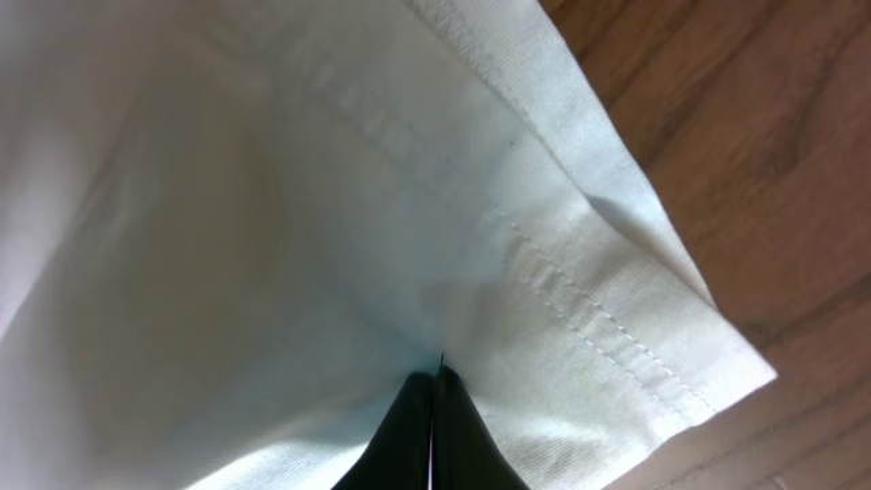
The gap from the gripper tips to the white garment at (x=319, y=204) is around 5 cm.
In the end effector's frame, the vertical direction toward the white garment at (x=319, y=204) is up.
